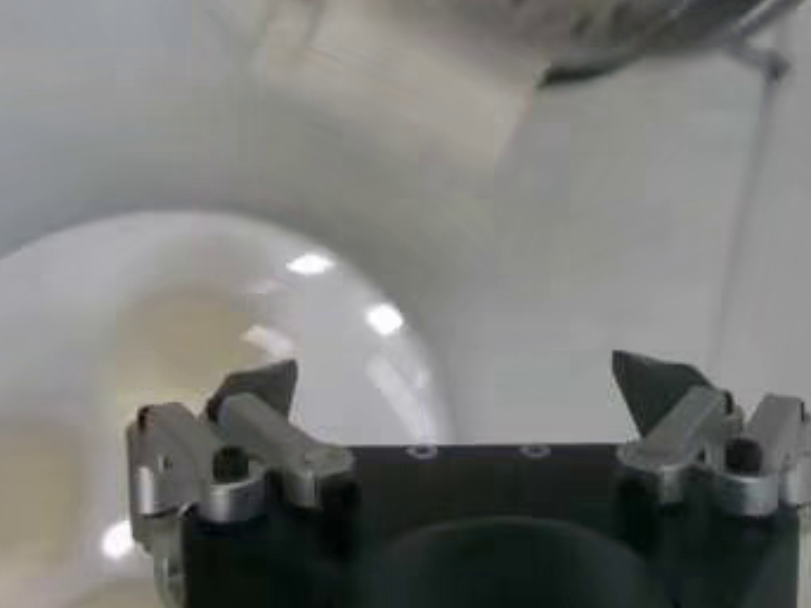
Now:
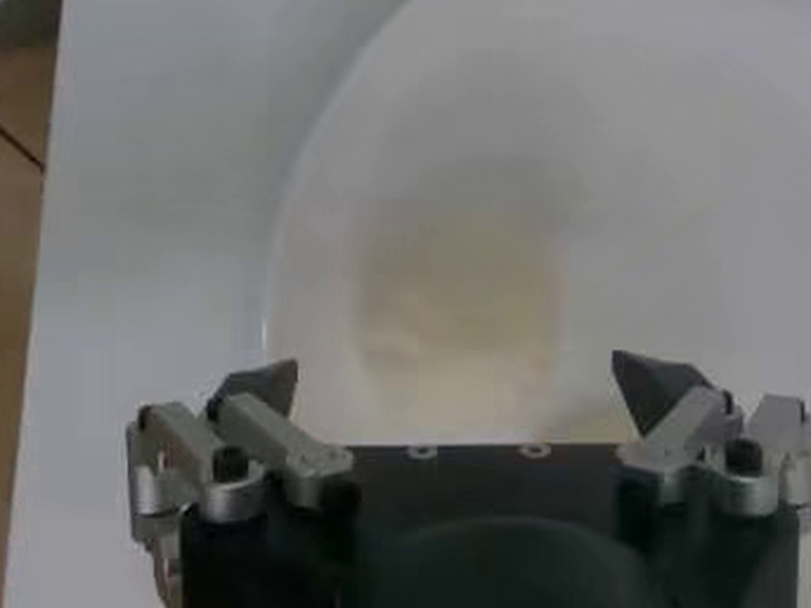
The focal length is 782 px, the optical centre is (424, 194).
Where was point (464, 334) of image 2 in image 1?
[14, 518]
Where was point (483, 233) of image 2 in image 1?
[40, 436]
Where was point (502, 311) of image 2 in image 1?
[50, 499]
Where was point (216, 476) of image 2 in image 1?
on the gripper
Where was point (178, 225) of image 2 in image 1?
out of view
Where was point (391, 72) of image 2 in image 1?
out of view
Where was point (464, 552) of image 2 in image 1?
on the gripper
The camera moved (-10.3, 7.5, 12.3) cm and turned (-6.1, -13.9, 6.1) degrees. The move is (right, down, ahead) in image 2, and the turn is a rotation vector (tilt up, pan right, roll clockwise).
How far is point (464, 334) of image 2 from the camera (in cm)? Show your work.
Same point in image 1: (14, 518)
Lens distortion: small
With the camera's turn undone = (14, 518) rotated by (6.1, 13.9, -6.1) degrees = (270, 429)
Parallax in x = 270 - 464 = -194 px
Pixels from centre = 270 - 424 = -154 px
Depth = (focal length × move right - pixels from centre × move ahead) / parallax = (782 × (-10.3) - (-154) × 12.3) / (-194) = (-8054.6 - (-1894.2)) / (-194) = -6160.4 / (-194) = 31.8 cm
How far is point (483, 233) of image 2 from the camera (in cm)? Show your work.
Same point in image 1: (40, 436)
Lens distortion: small
With the camera's turn undone = (40, 436) rotated by (6.1, 13.9, -6.1) degrees = (281, 358)
Parallax in x = 281 - 483 = -202 px
Pixels from centre = 281 - 424 = -143 px
Depth = (focal length × move right - pixels from centre × move ahead) / parallax = (782 × (-10.3) - (-143) × 12.3) / (-202) = (-8054.6 - (-1758.9)) / (-202) = -6295.7 / (-202) = 31.2 cm
